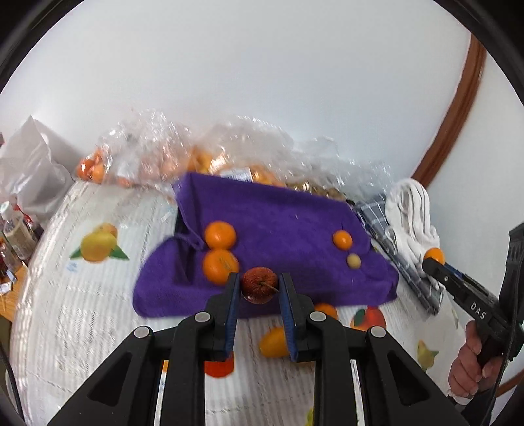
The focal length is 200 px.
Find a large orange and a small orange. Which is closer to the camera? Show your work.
Large orange: at (432, 253), depth ≈ 17.2 cm
Small orange: at (219, 262), depth ≈ 21.0 cm
Comparison: 17.2 < 21.0
Answer: large orange
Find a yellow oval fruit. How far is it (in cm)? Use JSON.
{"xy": [97, 246], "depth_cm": 19.7}
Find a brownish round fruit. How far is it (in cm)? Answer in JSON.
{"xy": [259, 283], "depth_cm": 11.4}
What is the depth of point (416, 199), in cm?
36.4
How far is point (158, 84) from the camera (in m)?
0.281
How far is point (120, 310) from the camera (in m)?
0.161
